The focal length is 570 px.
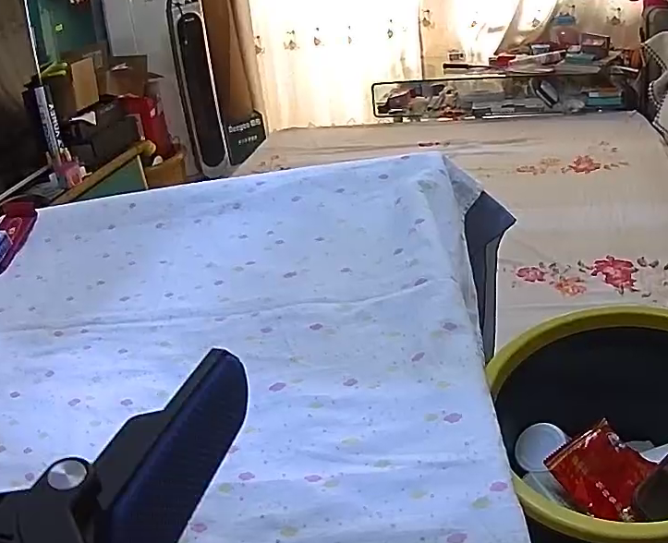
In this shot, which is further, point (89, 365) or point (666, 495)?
point (89, 365)

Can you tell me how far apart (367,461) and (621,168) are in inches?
69.87

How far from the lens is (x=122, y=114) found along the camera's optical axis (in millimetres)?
2316

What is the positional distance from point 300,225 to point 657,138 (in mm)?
1900

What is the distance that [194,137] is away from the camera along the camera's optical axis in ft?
8.710

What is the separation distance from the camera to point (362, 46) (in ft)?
9.214

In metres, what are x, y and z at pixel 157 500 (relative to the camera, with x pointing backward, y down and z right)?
(-0.084, 0.037, -0.030)

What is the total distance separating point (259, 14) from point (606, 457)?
295.8 cm

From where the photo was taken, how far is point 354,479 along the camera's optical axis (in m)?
0.304

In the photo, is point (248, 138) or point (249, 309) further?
point (248, 138)

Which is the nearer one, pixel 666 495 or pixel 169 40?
pixel 666 495

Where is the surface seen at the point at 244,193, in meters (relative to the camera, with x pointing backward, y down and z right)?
(-0.643, -0.086, -0.104)

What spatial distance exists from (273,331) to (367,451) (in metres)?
0.144

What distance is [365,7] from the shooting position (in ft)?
8.889

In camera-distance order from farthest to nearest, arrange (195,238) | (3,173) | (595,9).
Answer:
(595,9) → (3,173) → (195,238)

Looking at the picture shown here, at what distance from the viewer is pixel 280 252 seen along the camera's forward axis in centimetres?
54.1

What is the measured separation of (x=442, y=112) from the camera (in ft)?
8.471

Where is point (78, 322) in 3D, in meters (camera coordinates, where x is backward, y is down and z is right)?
(-0.491, 0.052, -0.241)

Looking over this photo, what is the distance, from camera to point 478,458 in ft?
0.978

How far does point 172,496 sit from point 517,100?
2.605 metres

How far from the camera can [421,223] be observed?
0.508m

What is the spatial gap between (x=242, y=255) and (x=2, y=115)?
1.929 m

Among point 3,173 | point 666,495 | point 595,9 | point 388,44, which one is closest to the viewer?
point 666,495
